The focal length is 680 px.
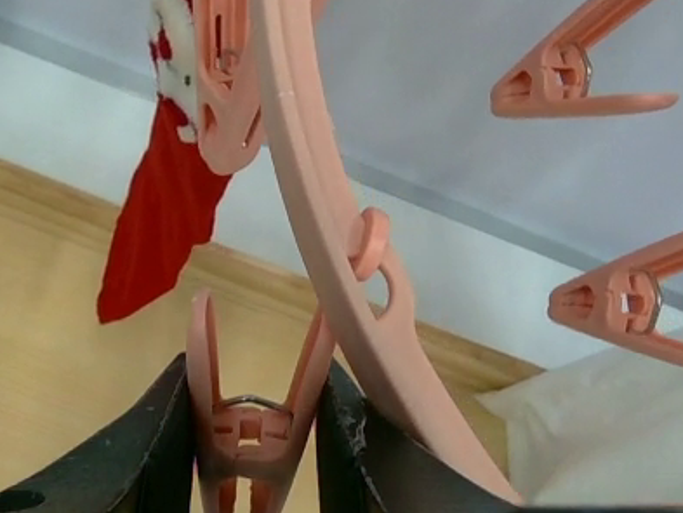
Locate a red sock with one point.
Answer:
(162, 209)

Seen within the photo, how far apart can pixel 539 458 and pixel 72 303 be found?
36.1cm

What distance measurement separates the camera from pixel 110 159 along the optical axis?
1.695 feet

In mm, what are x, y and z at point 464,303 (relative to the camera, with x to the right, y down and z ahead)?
(107, 42, 612)

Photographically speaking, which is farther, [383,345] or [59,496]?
[383,345]

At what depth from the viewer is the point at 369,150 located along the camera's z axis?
0.627 m

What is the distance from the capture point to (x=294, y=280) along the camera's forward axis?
0.482 metres

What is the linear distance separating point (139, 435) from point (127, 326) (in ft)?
1.261

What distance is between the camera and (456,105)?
22.52 inches

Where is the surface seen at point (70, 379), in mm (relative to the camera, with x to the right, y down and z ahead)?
(-178, 81, 429)

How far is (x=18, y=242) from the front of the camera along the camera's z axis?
45.1 centimetres

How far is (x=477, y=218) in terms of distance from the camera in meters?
0.670

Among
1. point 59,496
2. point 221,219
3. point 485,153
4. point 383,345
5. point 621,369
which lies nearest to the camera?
point 59,496

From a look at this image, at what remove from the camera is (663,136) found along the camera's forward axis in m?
0.580

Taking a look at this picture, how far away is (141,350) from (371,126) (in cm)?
28.0

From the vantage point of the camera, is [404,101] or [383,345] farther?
[404,101]

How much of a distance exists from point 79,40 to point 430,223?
34.3 centimetres

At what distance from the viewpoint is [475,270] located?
2.079 feet
